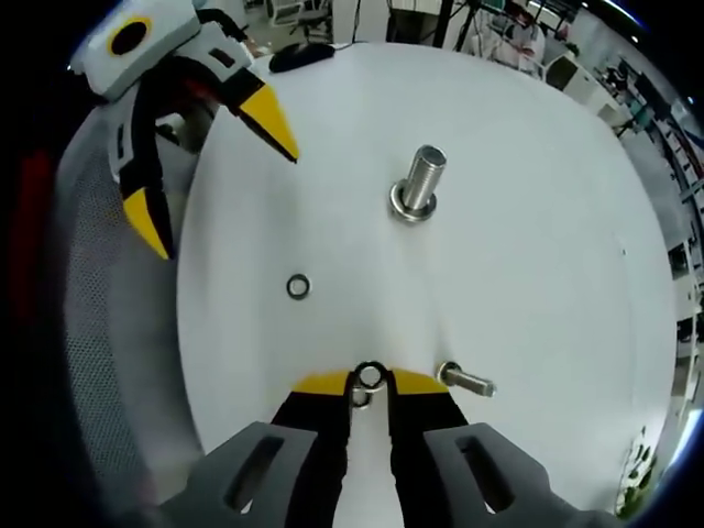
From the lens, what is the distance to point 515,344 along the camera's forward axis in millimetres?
156

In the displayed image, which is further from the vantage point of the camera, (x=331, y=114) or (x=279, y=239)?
(x=331, y=114)

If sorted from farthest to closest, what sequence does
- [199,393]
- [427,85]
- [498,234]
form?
[427,85]
[498,234]
[199,393]

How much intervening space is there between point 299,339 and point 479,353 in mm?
135

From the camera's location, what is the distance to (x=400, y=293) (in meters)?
0.167

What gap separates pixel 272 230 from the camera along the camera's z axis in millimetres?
178

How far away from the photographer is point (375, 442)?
0.451ft

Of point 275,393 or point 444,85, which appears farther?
point 444,85

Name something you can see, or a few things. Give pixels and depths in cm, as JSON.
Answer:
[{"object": "small washer", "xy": [362, 397], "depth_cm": 14.6}]

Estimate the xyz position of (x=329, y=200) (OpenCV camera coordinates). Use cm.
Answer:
(-2.5, -5.7, 18.5)

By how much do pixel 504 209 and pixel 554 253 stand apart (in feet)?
0.247

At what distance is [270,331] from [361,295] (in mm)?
72

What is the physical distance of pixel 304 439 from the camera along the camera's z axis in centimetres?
5.2

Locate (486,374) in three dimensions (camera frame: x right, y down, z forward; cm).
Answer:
(9.9, 8.2, 15.1)

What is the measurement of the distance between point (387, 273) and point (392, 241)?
25 millimetres

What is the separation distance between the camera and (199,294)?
0.163 m

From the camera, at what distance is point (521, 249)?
178mm

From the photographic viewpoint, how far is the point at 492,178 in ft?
0.647
